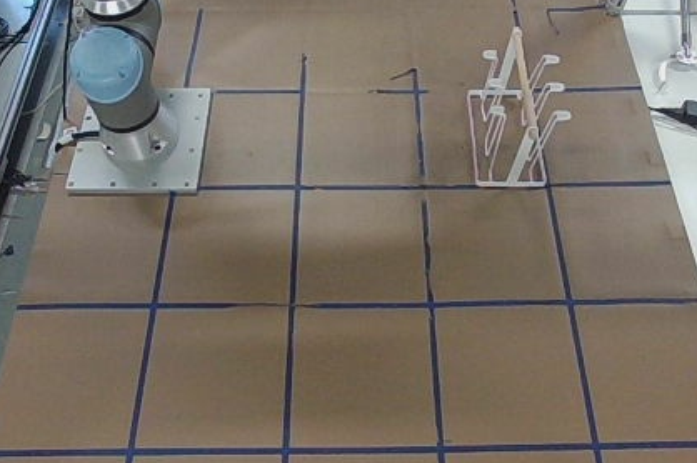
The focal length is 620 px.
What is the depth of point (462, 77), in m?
1.31
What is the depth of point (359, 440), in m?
0.95
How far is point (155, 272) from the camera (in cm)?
109.7
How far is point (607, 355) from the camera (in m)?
1.01
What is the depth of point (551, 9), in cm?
141.4
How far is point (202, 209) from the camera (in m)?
1.16
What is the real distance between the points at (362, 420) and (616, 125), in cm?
77.6
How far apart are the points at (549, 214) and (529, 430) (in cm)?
39.9
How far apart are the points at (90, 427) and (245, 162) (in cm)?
54.1
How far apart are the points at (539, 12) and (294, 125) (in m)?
0.63
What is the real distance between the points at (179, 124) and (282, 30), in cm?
34.6
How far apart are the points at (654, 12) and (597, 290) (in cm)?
83.3
